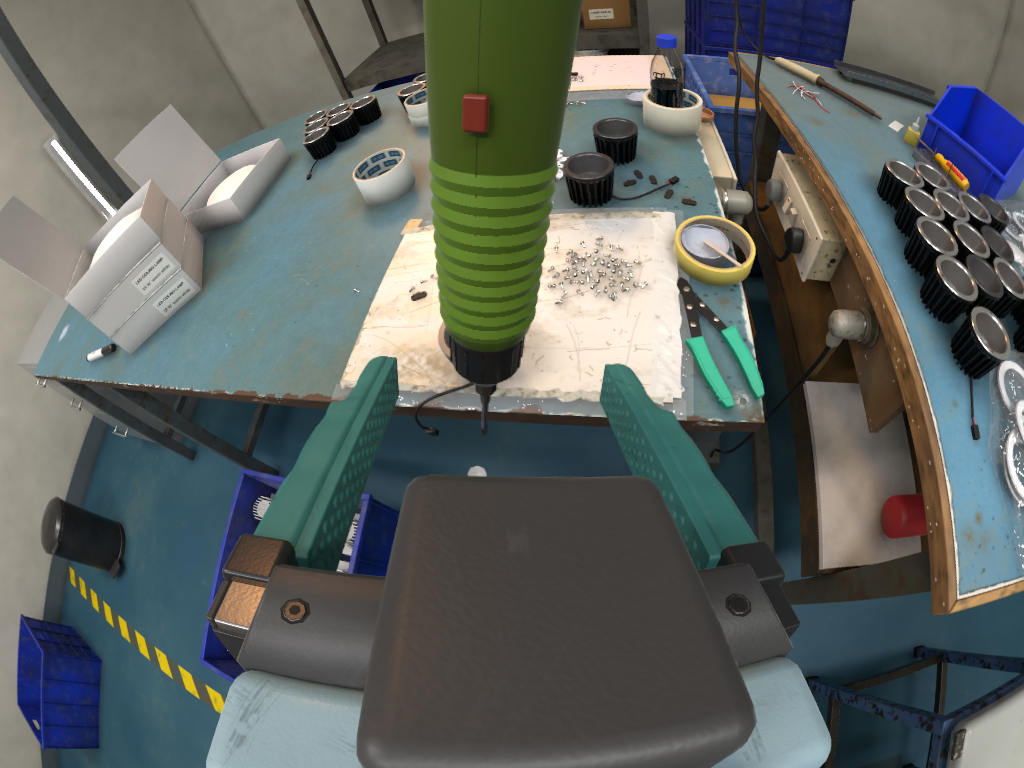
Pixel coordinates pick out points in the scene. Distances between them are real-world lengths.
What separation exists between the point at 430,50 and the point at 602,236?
383mm

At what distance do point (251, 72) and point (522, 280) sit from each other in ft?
11.432

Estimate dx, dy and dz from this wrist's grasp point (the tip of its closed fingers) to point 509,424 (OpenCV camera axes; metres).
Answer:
(-0.003, 0.116, 1.038)

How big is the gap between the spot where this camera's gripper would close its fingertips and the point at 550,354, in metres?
0.223

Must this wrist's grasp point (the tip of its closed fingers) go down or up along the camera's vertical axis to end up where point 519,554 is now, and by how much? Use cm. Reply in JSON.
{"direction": "down", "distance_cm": 1.8}

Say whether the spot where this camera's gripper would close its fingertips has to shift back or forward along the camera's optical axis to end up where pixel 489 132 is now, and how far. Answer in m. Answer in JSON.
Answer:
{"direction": "back", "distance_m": 0.073}

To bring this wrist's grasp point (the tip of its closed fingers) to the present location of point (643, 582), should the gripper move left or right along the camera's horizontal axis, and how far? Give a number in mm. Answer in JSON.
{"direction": "right", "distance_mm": 17}

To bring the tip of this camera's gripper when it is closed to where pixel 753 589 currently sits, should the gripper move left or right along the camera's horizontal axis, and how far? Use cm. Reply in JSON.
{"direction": "right", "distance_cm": 4.4}

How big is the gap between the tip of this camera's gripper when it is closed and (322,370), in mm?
337

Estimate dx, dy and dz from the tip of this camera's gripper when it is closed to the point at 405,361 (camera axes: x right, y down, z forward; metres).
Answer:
(-0.101, -0.020, 0.247)

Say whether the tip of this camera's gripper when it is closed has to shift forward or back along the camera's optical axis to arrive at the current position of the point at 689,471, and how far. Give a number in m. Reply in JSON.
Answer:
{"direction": "back", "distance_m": 0.065}

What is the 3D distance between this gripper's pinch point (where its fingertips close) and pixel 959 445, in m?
0.410

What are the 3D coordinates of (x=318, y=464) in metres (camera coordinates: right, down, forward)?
(-0.048, 0.020, 0.098)

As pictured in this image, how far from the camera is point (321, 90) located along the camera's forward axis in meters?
2.303

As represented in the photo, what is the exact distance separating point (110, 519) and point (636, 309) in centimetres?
222.4

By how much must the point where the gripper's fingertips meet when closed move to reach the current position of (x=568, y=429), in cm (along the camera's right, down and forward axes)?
(15.8, 12.6, 99.6)

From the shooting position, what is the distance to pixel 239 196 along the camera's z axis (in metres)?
0.641

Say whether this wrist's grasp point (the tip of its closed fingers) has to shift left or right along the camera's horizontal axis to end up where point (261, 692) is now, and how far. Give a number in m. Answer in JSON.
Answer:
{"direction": "left", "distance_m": 0.027}

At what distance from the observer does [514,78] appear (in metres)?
0.085

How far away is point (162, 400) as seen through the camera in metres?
1.351
